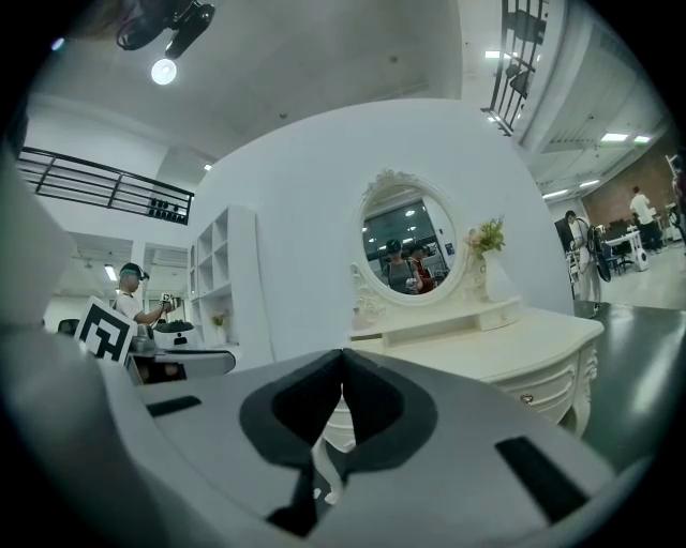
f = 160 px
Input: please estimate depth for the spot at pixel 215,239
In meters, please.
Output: I'd say 1.157 meters.
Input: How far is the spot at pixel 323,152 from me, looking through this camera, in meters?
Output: Roughly 1.006 meters from the viewpoint.
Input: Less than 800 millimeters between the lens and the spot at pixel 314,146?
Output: no
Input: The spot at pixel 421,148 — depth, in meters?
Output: Its depth is about 0.720 meters.
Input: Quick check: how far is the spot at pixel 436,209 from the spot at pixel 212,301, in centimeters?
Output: I get 195.1 centimeters.
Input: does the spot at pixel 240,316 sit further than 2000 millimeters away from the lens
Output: no
